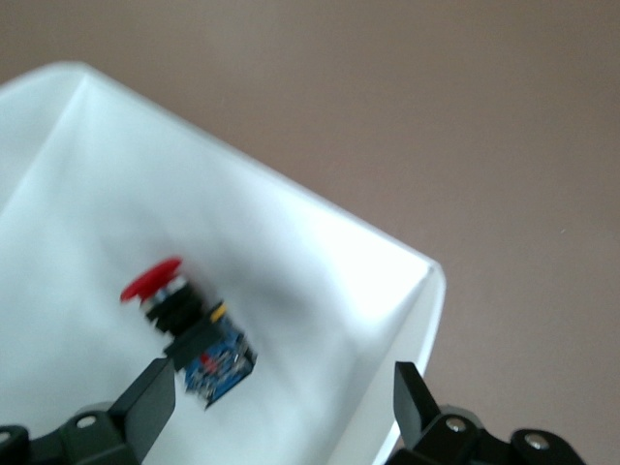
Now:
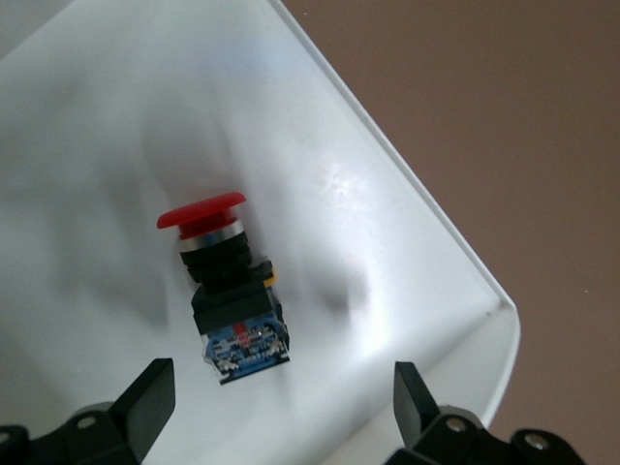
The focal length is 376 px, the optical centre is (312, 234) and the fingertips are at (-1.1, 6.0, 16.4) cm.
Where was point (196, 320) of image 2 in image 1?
[171, 360]
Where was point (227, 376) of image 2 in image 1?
[209, 400]
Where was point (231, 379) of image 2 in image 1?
[211, 402]
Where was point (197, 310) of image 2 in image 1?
[169, 354]
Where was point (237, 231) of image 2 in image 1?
[180, 284]
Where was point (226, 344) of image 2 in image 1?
[199, 373]
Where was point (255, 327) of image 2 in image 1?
[216, 353]
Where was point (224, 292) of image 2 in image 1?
[183, 333]
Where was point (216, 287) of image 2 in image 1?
[178, 331]
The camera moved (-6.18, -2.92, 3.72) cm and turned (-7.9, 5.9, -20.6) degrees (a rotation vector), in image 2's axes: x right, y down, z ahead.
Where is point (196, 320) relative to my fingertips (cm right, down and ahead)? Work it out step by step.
In image 1: (171, 360)
Lens distortion: small
With the camera's turn undone = (171, 360) rotated by (7.9, -5.9, 20.6) degrees = (103, 245)
Disparity in x = 103 − 196 = -93 px
Pixels from centre = 103 − 312 = -209 px
Depth = (focal length × move right − pixels from centre × move ahead) / disparity = (376 × (-6.18) − (-209) × 3.72) / (-93) = (-2323.68 − (-777.48)) / (-93) = -1546.2 / (-93) = 16.6 cm
Right of the camera = (x − centre x) × depth / focal length = (196 − 312) × 16.6 / 376 = -5.1 cm
Down from the camera = (y − centre y) × depth / focal length = (320 − 234) × 16.6 / 376 = 3.8 cm
Offset = (right, down, depth) − fingertips = (-5.1, 3.8, 16.6) − (-1.1, 6.0, 16.4) = (-4.0, -2.2, 0.2) cm
Between the fingers? no
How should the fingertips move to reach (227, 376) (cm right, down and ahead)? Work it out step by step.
In image 1: (209, 400)
Lens distortion: small
With the camera's turn undone = (209, 400) rotated by (7.9, -5.9, 20.6) degrees = (129, 295)
Disparity in x = 129 − 227 = -98 px
Pixels from centre = 129 − 312 = -183 px
Depth = (focal length × move right − pixels from centre × move ahead) / disparity = (376 × (-6.18) − (-183) × 3.72) / (-98) = (-2323.68 − (-680.76)) / (-98) = -1642.92 / (-98) = 16.8 cm
Right of the camera = (x − centre x) × depth / focal length = (227 − 312) × 16.8 / 376 = -3.8 cm
Down from the camera = (y − centre y) × depth / focal length = (376 − 234) × 16.8 / 376 = 6.3 cm
Offset = (right, down, depth) − fingertips = (-3.8, 6.3, 16.8) − (-1.1, 6.0, 16.4) = (-2.7, 0.3, 0.4) cm
Between the fingers? maybe
